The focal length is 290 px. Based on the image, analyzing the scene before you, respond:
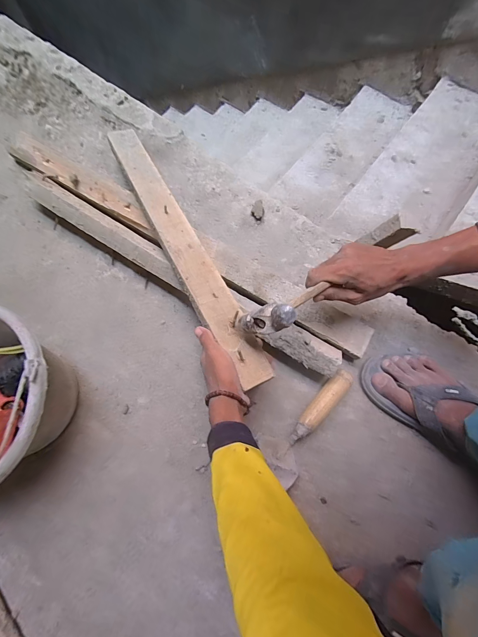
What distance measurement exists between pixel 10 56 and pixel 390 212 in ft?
3.680

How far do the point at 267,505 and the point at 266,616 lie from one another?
7.2 centimetres

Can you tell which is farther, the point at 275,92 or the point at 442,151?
the point at 275,92

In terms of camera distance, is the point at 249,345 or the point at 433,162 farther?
the point at 433,162

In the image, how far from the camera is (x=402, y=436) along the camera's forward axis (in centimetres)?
47.3

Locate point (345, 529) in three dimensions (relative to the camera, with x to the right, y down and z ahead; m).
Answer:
(0.160, 0.316, 0.432)

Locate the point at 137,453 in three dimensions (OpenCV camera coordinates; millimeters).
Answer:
(-164, 217, 462)

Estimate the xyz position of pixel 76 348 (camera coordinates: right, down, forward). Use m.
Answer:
(-0.288, 0.053, 0.511)

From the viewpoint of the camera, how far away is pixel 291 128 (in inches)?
54.42

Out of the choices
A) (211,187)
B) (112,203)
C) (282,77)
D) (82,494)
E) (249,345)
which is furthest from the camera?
(282,77)

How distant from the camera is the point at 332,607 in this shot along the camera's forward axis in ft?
0.672

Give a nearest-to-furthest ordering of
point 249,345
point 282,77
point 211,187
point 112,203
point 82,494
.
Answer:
point 249,345, point 82,494, point 112,203, point 211,187, point 282,77

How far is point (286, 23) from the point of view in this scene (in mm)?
1254

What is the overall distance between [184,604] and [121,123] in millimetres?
895

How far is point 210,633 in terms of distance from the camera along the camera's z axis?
398mm

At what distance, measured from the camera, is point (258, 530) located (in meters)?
0.242

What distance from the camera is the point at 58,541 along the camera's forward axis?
0.432 m

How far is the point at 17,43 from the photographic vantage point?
0.700 meters

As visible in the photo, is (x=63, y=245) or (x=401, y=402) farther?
(x=63, y=245)

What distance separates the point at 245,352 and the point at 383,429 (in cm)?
28.2

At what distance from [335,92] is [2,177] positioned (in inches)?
56.97

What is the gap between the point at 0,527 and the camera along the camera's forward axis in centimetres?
43.2

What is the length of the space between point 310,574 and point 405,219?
38.87 inches
